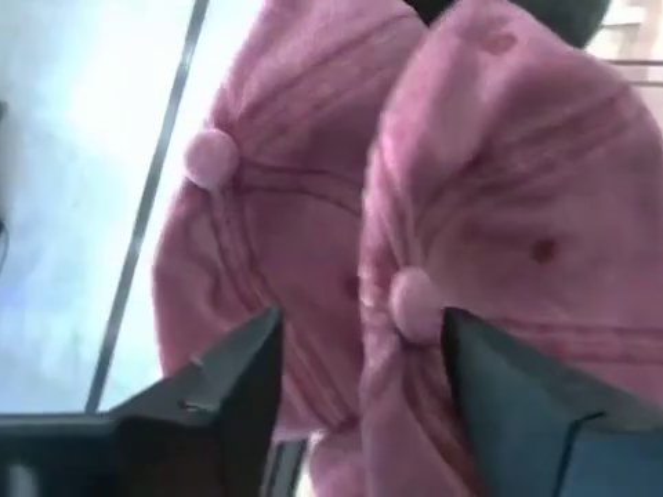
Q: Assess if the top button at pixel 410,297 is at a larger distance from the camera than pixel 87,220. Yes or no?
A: no
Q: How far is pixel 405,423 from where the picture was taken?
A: 9.7 cm
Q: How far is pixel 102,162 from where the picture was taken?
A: 187.6 cm
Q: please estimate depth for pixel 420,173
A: 10.4 cm
